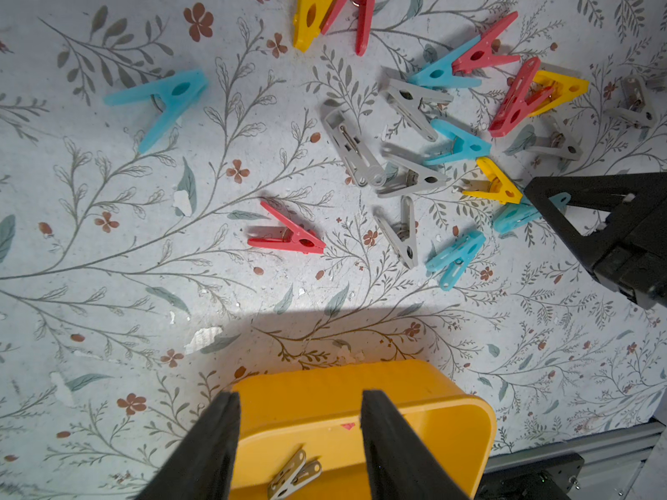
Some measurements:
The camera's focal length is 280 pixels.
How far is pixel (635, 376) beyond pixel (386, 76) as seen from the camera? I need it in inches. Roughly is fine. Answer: 10 in
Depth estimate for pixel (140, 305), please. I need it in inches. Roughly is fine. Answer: 7 in
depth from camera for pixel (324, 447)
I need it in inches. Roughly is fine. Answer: 11 in
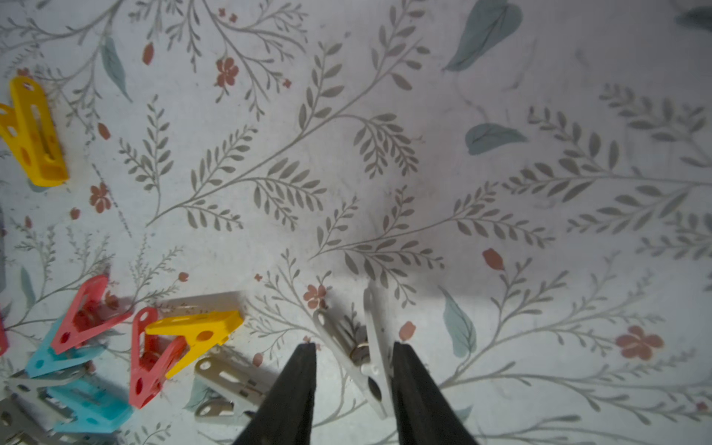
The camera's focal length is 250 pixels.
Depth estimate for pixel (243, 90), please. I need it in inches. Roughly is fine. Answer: 5 in
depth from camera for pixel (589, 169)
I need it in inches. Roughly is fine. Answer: 4 in
